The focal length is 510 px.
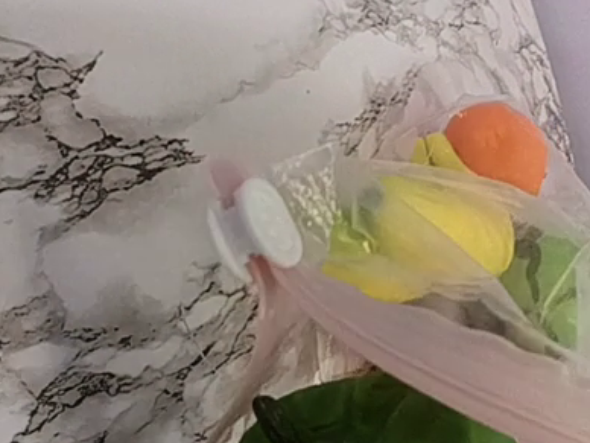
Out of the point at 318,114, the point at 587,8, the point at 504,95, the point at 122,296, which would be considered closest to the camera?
the point at 122,296

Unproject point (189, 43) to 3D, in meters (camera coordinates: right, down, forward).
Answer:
(-0.046, -0.076, 0.208)

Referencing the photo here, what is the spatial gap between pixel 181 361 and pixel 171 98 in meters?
0.102

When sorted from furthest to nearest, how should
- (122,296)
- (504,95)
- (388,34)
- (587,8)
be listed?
(587,8) > (504,95) > (388,34) > (122,296)

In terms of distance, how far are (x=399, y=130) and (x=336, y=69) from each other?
0.193 ft

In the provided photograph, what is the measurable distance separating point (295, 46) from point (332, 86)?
0.030 metres

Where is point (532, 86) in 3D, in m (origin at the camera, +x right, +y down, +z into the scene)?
(0.260, -0.153, 0.512)

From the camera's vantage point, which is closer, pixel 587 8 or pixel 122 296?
pixel 122 296

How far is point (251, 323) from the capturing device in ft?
0.685

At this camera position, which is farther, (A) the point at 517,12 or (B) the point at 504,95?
(A) the point at 517,12

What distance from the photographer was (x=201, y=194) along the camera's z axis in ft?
0.664

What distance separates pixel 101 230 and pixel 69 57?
65 millimetres

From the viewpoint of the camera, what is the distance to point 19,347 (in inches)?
5.65

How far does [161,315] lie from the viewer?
7.14 inches

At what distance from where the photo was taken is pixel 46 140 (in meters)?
0.160

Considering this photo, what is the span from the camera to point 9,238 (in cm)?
14.7

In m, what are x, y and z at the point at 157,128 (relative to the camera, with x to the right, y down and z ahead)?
(-0.053, -0.036, 0.192)

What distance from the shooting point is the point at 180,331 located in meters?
0.185

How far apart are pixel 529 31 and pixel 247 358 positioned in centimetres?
54.6

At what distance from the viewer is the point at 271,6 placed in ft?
0.807

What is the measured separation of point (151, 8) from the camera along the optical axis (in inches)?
7.73

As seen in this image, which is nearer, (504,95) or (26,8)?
(26,8)

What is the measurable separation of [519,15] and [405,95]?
1.067ft
